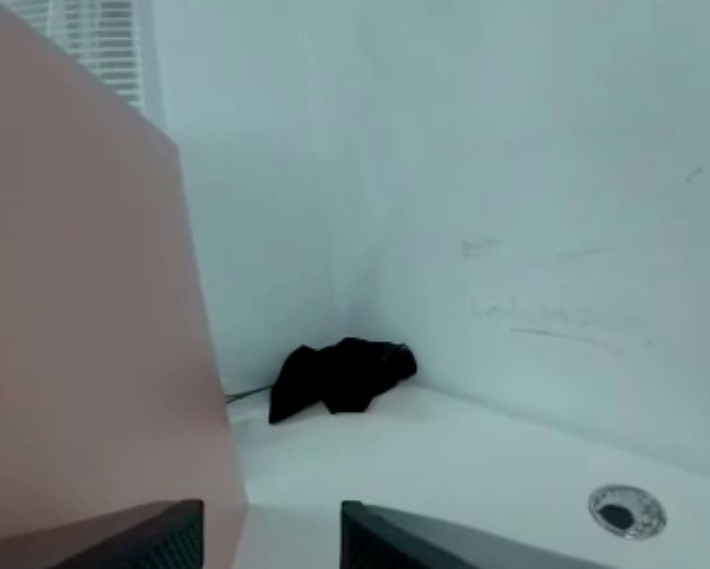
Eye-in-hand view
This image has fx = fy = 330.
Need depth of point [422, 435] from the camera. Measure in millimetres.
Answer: 369 millimetres
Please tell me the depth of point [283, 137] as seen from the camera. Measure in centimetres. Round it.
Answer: 59 centimetres
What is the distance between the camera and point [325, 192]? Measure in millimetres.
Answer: 637 millimetres
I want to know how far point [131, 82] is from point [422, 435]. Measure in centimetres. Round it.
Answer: 70 centimetres
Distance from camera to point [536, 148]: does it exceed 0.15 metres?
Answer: yes
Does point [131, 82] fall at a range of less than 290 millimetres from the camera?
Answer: no
